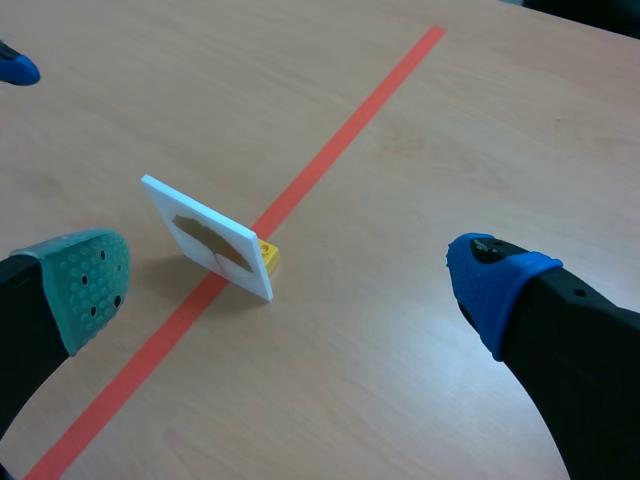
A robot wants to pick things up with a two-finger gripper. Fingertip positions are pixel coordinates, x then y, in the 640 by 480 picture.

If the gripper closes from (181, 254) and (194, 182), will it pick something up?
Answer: Yes

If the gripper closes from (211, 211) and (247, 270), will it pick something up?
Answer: No

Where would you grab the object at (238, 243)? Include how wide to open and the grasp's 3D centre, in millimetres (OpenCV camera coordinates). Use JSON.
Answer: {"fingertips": [[184, 261], [233, 200]], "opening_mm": 56, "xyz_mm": [-81, -6, 273]}

